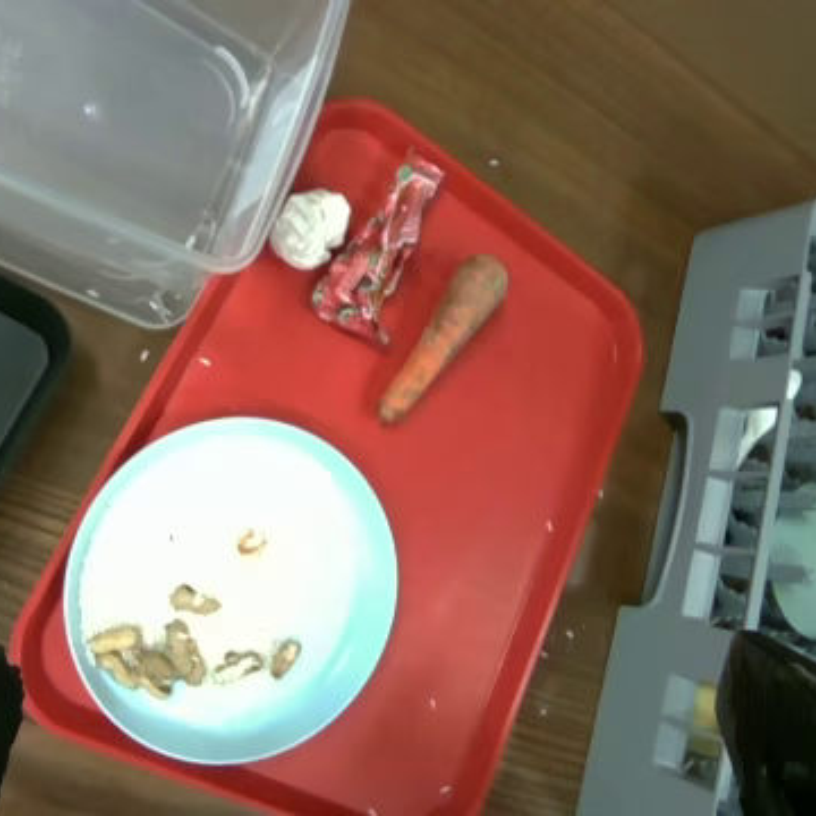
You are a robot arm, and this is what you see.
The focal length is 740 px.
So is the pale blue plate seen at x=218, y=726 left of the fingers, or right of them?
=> Left
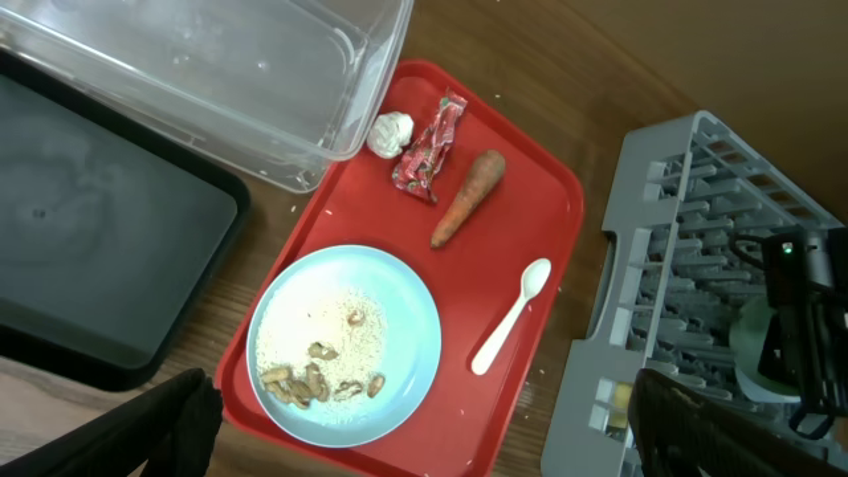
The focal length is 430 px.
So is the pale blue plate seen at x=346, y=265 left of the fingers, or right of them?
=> Left
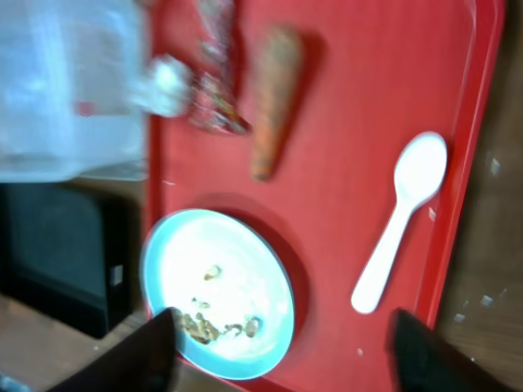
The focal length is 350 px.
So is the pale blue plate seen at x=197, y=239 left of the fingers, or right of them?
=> Left
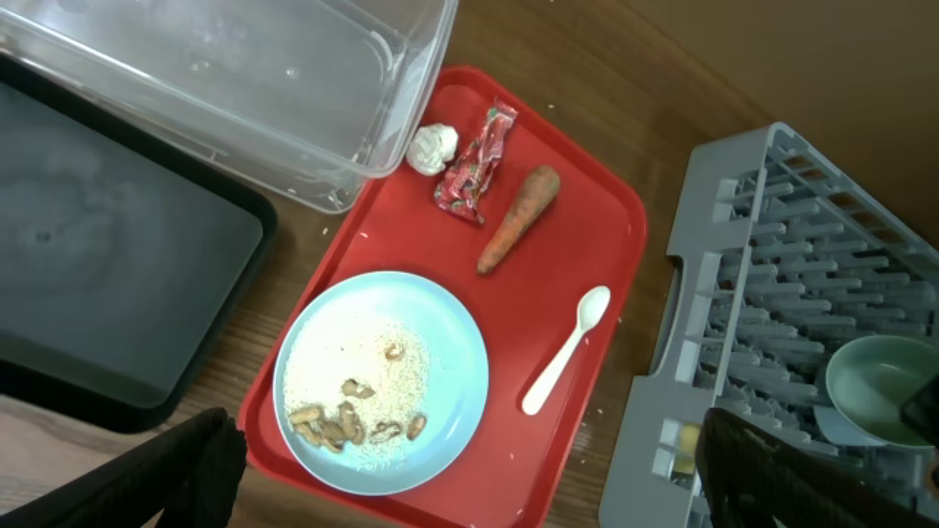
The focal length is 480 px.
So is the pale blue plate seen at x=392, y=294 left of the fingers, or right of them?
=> Left
